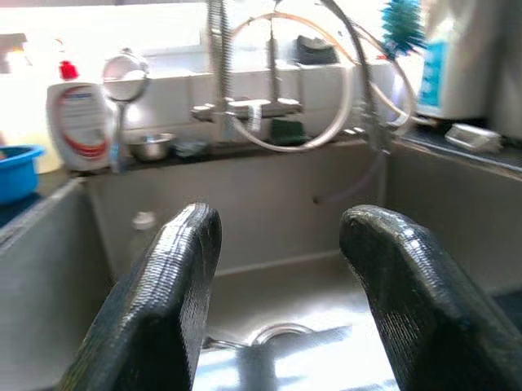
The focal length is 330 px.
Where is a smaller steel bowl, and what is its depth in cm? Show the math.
Location: (148, 148)
Edge pixels: (129, 147), (170, 147)
Apparent span = 170 - 129 = 41 px
Real span ~ 6.3 cm
Distance from the camera = focal length * real span / apparent span = 330 * 6.3 / 41 = 50.7 cm
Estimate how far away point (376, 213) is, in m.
0.086
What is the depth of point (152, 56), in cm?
60.3
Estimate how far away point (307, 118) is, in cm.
61.5
